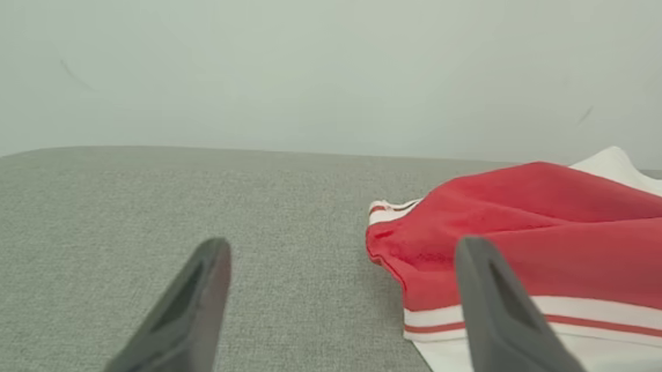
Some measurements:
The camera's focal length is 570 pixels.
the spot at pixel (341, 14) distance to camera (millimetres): 601
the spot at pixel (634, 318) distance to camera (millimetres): 253
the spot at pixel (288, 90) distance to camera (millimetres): 638
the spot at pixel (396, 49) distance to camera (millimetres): 613
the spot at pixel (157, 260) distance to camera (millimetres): 328
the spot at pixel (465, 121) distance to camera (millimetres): 646
